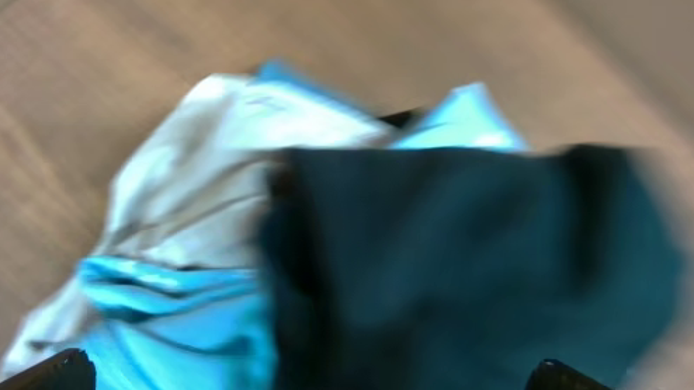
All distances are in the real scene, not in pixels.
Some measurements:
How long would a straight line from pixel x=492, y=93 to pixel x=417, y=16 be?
9.0cm
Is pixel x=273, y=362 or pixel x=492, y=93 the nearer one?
pixel x=273, y=362
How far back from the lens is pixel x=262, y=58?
34.5cm
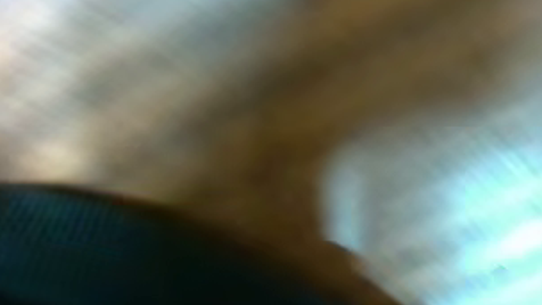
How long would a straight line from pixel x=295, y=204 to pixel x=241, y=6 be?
2.7cm
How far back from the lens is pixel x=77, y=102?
7.7cm
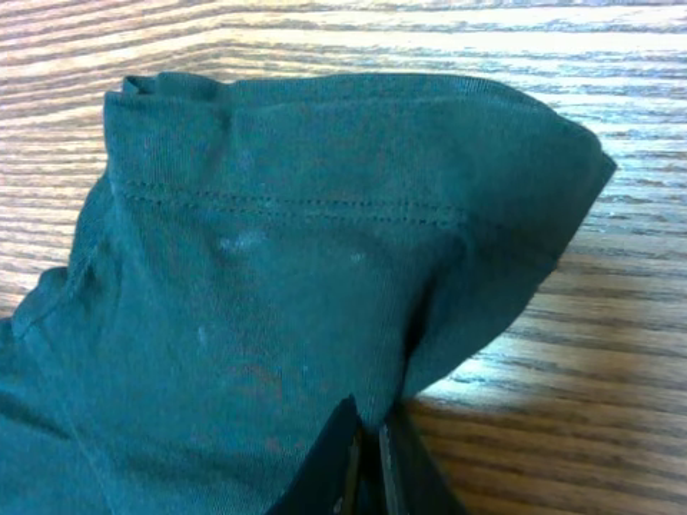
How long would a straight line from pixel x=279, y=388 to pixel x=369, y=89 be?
7.1cm
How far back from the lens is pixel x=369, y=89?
10.5cm
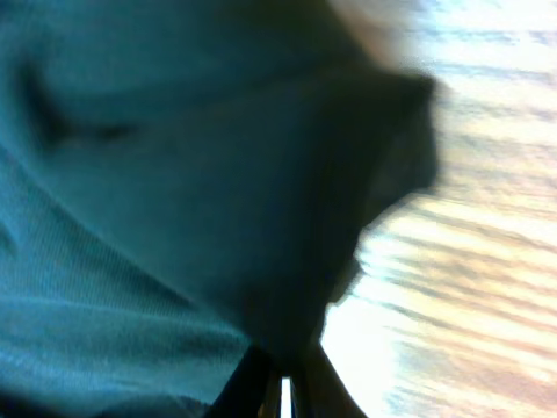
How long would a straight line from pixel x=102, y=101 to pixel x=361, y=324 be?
11.0cm
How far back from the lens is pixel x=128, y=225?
12.4cm
